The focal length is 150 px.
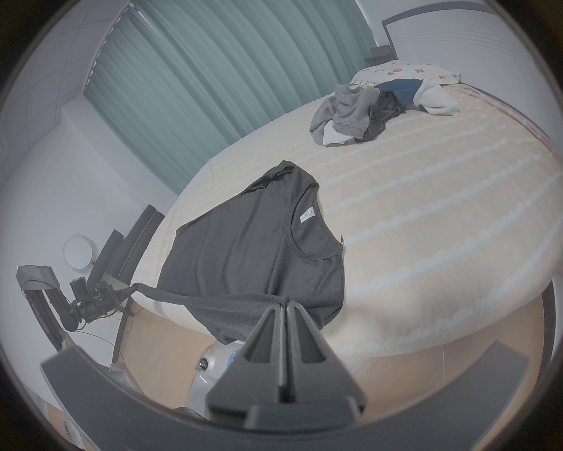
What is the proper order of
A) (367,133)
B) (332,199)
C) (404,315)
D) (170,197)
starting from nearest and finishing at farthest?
(404,315), (332,199), (367,133), (170,197)

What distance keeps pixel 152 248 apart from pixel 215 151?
1.450 metres

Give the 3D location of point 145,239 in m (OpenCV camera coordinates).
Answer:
(-1.947, 0.192, 1.714)

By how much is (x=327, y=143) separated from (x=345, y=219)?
0.281 metres

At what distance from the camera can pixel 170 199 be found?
2233 mm

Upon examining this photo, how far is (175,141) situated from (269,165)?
1909mm

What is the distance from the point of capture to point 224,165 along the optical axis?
913mm

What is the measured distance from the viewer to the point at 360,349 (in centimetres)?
14.0

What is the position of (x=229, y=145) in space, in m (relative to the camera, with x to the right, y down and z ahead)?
(-0.622, -0.959, 1.640)

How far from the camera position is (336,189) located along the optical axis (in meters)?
0.302

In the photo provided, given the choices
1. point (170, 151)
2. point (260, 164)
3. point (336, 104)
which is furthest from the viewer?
point (170, 151)

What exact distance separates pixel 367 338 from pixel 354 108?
489mm

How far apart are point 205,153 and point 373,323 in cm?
218.6

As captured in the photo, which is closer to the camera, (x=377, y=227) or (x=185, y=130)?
(x=377, y=227)

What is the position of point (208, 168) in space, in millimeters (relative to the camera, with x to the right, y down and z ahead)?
(-622, -487, 1178)

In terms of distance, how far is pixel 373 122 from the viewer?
332 mm

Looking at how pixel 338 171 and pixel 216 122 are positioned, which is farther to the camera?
pixel 216 122

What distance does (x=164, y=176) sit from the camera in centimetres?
204.0

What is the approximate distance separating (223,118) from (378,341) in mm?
1947

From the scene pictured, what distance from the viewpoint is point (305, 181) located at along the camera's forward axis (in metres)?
0.359

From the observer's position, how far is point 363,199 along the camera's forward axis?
9.96 inches

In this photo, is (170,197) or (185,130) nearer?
(185,130)

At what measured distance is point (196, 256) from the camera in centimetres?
41.0
